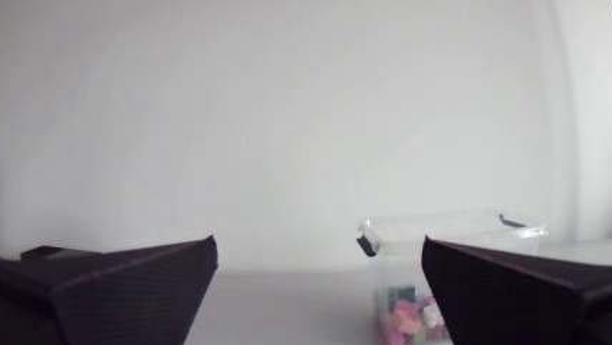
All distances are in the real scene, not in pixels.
The point at (298,190) and the point at (243,20) sit about 0.469 meters from each other.
From where the picture was taken, the point at (527,178) is about 0.828 meters away.
The scene depth at the point at (298,190) is 0.804 meters.
The depth of the point at (388,91) is 0.805 meters.
